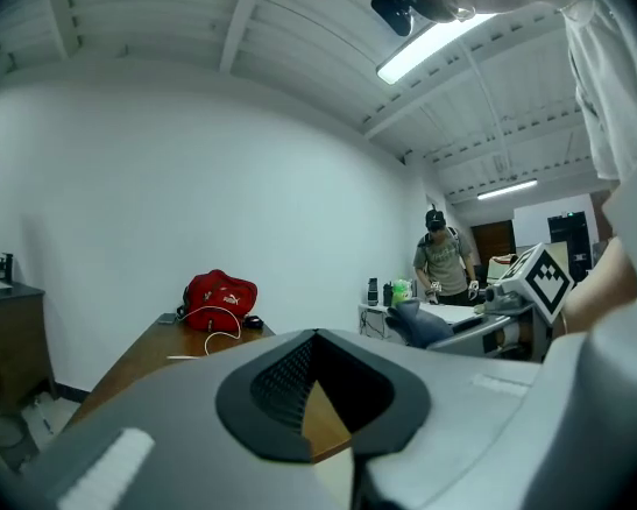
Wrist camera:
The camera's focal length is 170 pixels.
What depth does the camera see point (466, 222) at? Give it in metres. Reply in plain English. The camera is 4.03 m from point (466, 222).
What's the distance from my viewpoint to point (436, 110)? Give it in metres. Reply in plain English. It's roughly 1.53 m from the lens.
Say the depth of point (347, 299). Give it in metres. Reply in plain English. 1.55 m or so.
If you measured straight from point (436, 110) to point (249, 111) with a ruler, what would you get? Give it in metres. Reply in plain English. ~2.12 m
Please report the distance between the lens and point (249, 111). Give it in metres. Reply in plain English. Looks like 1.13 m.
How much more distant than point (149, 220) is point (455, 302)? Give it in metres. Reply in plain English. About 0.69 m.
